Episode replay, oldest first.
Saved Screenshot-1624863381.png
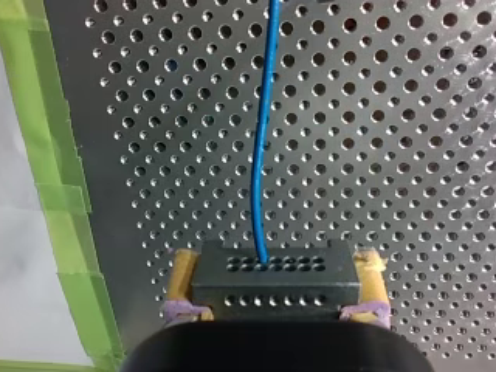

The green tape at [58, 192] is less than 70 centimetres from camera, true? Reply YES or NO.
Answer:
YES
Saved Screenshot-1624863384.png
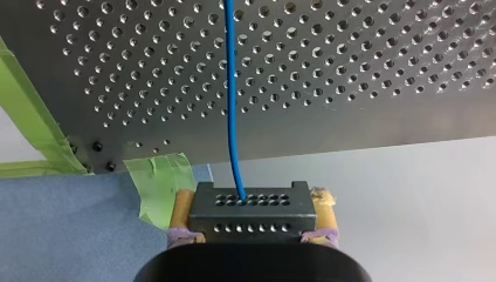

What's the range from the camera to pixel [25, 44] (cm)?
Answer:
Around 29.3 centimetres.
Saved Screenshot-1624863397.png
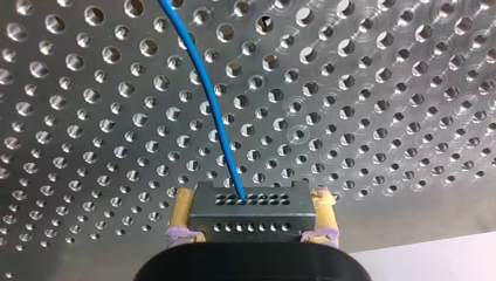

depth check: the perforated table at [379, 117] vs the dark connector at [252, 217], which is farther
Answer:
Probably the perforated table.
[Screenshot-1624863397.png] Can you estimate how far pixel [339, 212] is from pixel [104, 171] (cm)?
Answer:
That's roughly 16.6 centimetres.
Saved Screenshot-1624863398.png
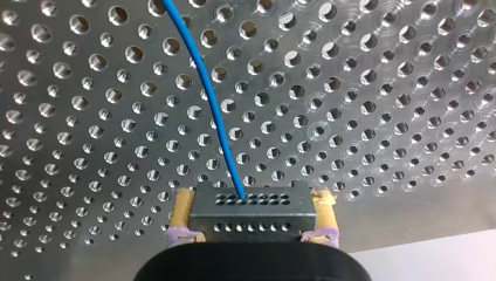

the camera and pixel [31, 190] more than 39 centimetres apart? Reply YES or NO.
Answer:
NO
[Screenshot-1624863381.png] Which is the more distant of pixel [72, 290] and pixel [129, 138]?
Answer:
Farther: pixel [72, 290]
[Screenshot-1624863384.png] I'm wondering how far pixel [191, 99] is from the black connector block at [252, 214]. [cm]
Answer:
Roughly 23.8 centimetres.
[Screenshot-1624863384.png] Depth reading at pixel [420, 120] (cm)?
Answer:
That's 34.1 centimetres.
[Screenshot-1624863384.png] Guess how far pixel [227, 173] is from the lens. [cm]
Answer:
It's roughly 40.6 centimetres from the lens.
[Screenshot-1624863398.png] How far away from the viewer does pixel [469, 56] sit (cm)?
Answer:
I'd estimate 19.0 centimetres.
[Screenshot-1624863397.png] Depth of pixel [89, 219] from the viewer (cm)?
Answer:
Around 25.4 centimetres.
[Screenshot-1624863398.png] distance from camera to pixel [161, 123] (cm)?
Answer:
I'd say 20.9 centimetres.
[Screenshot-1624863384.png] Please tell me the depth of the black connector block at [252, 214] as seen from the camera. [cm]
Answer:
10.9 centimetres from the camera.
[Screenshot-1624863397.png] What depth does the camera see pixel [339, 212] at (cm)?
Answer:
Estimated at 25.9 centimetres.
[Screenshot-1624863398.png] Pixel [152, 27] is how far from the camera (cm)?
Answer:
Maybe 17.4 centimetres.
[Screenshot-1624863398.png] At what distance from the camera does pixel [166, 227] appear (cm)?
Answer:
It's roughly 26.5 centimetres from the lens.
